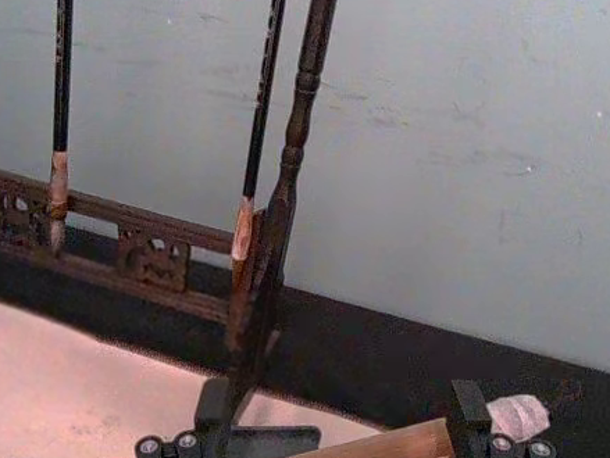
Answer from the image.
Compute the depth of point [570, 215] in camera coordinates. Measure in mm.

about 427 millimeters

What's the distance from my viewpoint to point [532, 247] in mm?

about 442 millimeters

What's the length of the vector from point [22, 222] to point [548, 192] in mm?

about 382 millimeters

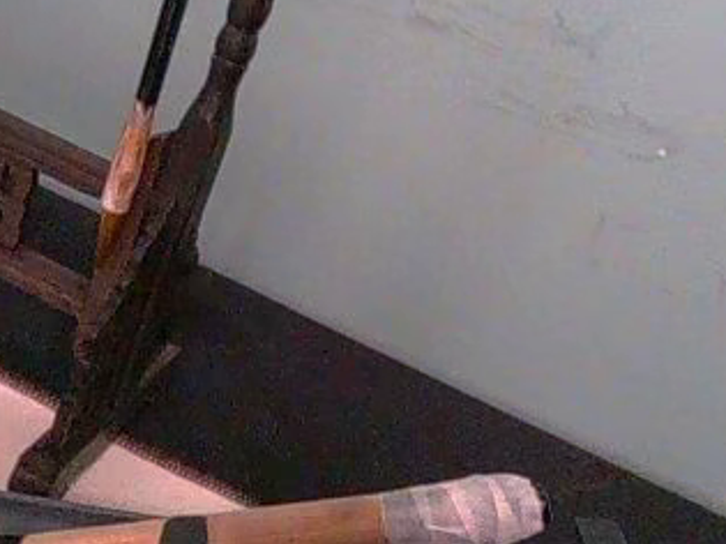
Compute the depth of the brush at [289, 531] in camera coordinates. Measure in mm.

about 194 millimeters

What's the distance from my viewpoint to point [478, 47] in mm?

about 414 millimeters

What's the length of the vector from the brush at [289, 531] to point [478, 47] in mm?

about 279 millimeters

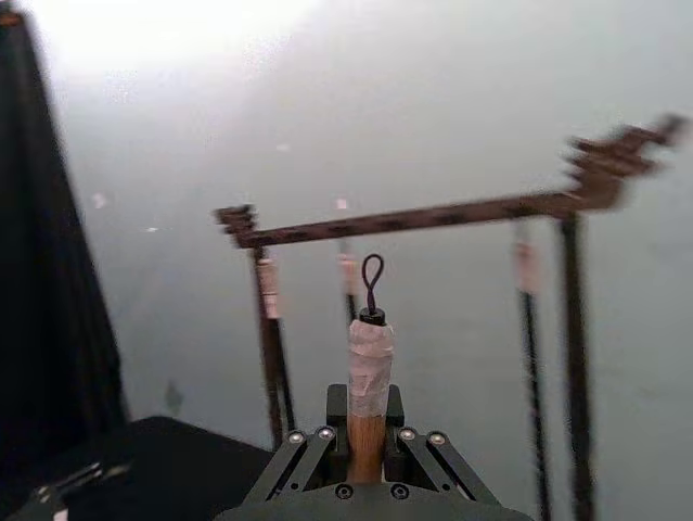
Compute the depth of the handle at [368, 375] in camera coordinates. Measure in mm.

about 126 millimeters

What's the distance from my viewpoint to point [119, 221] in mm?

about 821 millimeters

What's the length of the vector from point [56, 125] to the handle at [368, 375] in mm?

about 1051 millimeters

